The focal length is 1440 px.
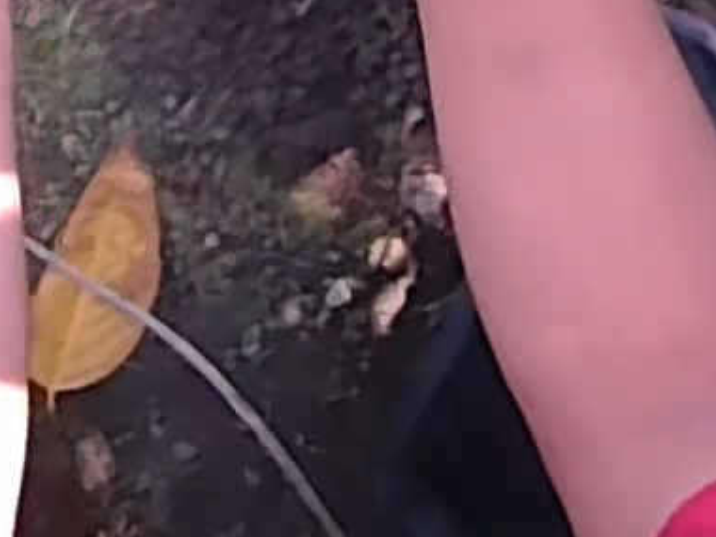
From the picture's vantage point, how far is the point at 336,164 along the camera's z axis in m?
0.675

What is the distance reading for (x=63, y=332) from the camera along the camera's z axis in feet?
2.190

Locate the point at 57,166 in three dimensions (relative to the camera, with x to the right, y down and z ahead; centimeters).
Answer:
(-13.8, -4.7, 65.1)

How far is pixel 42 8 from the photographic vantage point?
0.630 meters

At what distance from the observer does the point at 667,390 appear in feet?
1.319

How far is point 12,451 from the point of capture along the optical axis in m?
0.422

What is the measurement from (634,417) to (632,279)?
0.125 feet

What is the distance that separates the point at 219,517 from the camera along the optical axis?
702mm

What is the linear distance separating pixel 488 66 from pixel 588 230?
50mm

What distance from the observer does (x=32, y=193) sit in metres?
0.653

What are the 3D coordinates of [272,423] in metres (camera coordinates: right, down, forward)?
(-0.041, 0.074, 0.696)

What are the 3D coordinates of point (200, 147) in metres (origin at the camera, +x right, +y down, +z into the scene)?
(-0.072, -0.056, 0.662)

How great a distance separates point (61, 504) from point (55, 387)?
6.0 centimetres

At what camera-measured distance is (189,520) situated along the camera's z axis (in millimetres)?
700

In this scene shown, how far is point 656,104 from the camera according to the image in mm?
385
